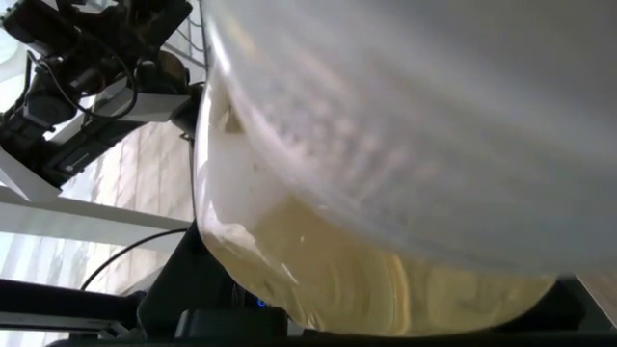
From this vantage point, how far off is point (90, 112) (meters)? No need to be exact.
Close to 0.47 m.
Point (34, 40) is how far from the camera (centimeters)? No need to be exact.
Somewhere near 39 cm.
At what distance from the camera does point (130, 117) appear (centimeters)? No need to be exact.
Estimated at 49 cm.
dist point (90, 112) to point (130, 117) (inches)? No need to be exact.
About 2 in, straight-line.
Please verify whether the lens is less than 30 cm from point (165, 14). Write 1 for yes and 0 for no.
0
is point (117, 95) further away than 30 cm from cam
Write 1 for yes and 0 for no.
1
